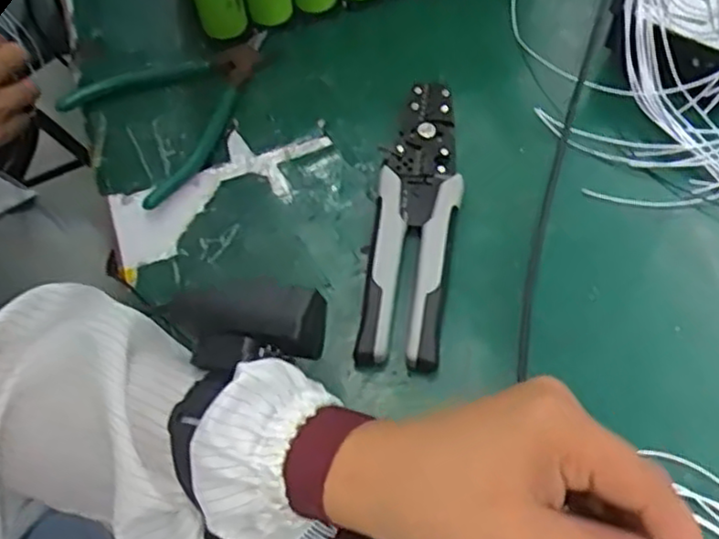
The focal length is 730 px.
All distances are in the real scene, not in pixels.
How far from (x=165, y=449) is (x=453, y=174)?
0.233m

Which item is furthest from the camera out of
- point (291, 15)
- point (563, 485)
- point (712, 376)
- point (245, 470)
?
point (291, 15)

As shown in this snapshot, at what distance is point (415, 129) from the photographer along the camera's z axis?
0.459 m

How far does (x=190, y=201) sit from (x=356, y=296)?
121mm

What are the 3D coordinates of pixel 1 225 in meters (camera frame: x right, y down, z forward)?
(-0.307, -0.038, 0.637)

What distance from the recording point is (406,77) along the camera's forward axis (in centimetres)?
49.5

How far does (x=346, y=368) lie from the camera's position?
0.406 m

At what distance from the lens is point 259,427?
305 mm

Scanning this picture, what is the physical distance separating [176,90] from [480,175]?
20.8cm

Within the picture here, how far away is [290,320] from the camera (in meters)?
0.327

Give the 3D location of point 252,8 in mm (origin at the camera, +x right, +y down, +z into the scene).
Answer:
(-70, -172, 483)

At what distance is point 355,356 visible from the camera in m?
0.401

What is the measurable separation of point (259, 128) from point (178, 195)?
7.2 centimetres

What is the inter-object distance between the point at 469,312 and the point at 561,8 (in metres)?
0.315

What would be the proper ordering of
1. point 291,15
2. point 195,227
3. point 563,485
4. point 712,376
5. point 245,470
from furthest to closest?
point 291,15 > point 195,227 > point 712,376 > point 245,470 > point 563,485

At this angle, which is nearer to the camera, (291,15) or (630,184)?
(630,184)

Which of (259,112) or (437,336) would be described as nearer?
(437,336)

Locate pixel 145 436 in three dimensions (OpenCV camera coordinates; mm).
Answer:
(-94, 74, 325)

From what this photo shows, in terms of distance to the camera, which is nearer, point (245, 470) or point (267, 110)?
point (245, 470)

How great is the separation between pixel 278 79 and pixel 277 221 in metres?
0.112

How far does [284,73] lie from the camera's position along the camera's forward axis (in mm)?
500

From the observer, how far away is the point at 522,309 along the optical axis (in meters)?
0.404

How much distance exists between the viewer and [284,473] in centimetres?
29.9
